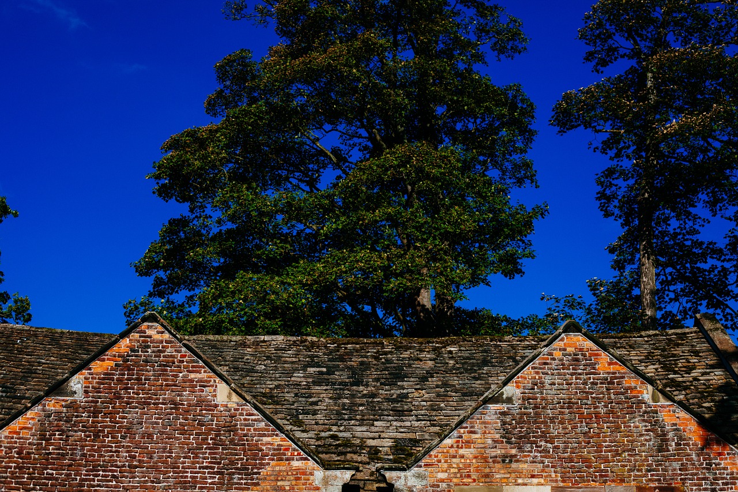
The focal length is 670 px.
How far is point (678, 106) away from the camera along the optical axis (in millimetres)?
29281

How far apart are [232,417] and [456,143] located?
21.3m

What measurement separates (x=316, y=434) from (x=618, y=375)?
612cm

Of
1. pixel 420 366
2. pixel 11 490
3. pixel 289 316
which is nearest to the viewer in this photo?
pixel 11 490

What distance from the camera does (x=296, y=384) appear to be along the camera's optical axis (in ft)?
50.4

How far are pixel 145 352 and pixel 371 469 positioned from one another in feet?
16.4

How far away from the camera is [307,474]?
12.4 m

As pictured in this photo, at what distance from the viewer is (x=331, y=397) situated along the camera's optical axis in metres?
14.9

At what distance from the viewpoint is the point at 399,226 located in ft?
89.0

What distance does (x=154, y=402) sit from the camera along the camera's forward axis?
12.9m

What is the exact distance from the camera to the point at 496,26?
3228cm

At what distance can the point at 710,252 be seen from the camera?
30.0 m

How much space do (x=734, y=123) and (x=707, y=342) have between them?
13.5 m

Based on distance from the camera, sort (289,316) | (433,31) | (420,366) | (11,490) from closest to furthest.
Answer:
(11,490) < (420,366) < (289,316) < (433,31)

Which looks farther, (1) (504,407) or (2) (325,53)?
(2) (325,53)

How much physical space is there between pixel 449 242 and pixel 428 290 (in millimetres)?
2441

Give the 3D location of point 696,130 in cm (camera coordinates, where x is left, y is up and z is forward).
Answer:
(-1268, 449, 2611)

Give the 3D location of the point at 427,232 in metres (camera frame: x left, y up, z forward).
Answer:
(-2.31, 0.52, 26.56)

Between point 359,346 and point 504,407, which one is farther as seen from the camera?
point 359,346

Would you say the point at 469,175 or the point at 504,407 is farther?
the point at 469,175

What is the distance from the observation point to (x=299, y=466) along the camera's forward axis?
40.8ft

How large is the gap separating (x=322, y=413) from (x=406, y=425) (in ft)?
5.99

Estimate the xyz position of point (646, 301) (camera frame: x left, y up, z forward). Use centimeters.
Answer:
(-1159, -233, 2811)
